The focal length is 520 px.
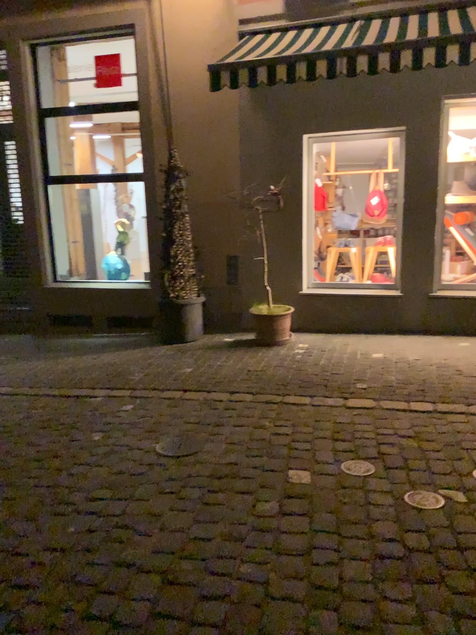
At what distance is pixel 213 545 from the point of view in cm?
228

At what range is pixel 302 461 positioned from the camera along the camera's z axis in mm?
3092

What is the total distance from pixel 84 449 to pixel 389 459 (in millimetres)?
1916

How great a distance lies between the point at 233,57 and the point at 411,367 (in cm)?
316

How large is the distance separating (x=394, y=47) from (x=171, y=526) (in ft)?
12.3

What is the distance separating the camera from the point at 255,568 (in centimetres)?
212

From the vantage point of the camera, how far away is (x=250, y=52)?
4.53m

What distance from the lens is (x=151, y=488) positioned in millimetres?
2822

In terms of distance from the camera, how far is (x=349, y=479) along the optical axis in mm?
2863

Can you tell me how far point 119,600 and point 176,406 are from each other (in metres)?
2.20

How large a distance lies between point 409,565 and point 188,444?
1654 millimetres

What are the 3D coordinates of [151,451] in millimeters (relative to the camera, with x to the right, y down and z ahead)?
(-542, 891, 3316)

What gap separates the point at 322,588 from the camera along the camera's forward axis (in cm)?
199

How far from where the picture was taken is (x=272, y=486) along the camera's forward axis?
2.80m

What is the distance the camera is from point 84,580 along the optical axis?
82.0 inches

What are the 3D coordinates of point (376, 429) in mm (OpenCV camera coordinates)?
(940, 796, 3521)

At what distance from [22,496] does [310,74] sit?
12.5ft

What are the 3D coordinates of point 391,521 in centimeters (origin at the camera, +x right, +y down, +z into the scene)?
(72, 98, 244)
